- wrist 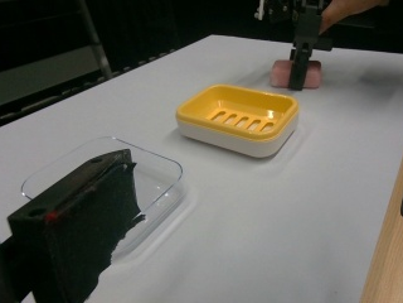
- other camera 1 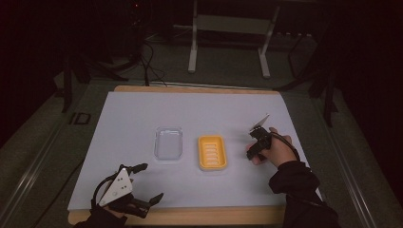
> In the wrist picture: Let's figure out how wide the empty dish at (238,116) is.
about 138 mm
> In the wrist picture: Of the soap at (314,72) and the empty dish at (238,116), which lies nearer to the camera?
the empty dish
